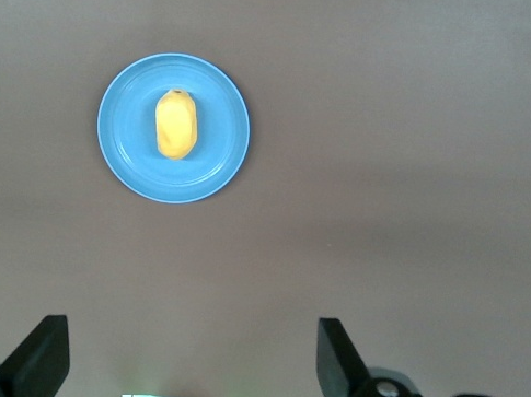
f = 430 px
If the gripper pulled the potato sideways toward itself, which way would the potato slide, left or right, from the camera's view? Right
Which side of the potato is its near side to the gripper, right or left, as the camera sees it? Right
